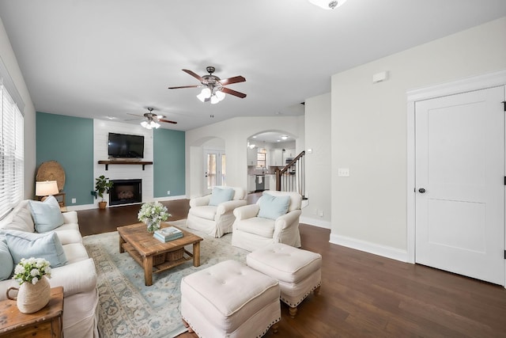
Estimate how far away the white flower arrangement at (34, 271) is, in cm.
119.5
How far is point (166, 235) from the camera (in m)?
2.701
